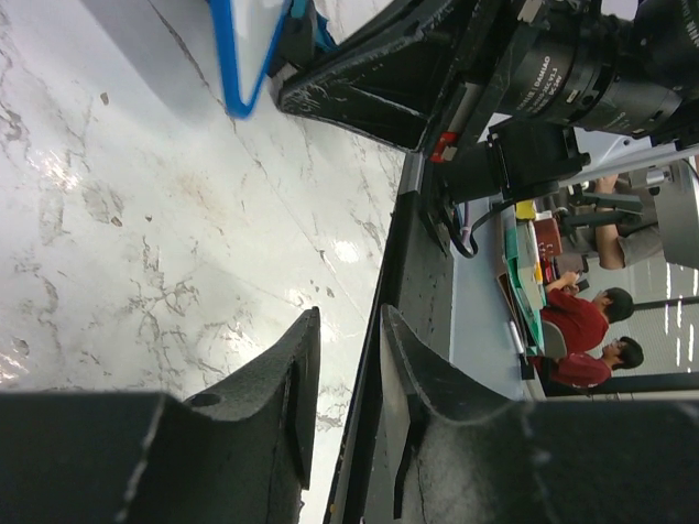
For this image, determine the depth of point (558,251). 84.3cm
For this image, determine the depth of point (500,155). 45.8cm
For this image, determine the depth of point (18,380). 10.9cm
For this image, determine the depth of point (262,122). 22.4cm
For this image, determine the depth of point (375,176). 35.2cm
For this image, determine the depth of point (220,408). 7.0cm
